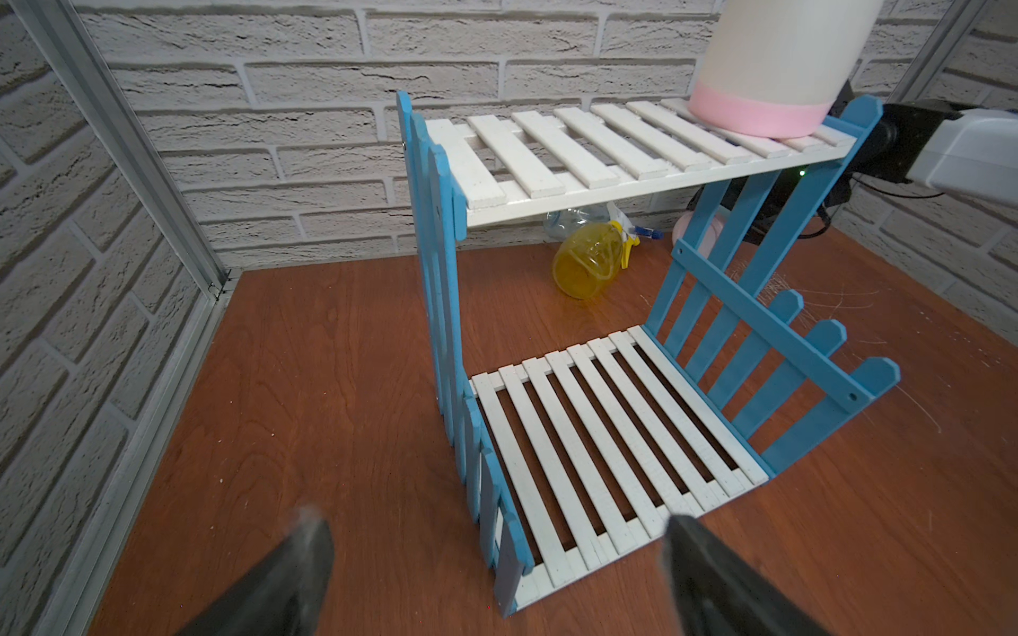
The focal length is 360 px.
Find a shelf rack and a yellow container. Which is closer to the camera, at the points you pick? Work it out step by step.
Shelf rack: at (472, 195), depth ≈ 16.3 cm
Yellow container: at (588, 259), depth ≈ 51.4 cm
Comparison: 16.3 < 51.4
Closer to the camera: shelf rack
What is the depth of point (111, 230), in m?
0.41
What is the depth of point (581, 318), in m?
0.52
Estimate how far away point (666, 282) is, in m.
0.43
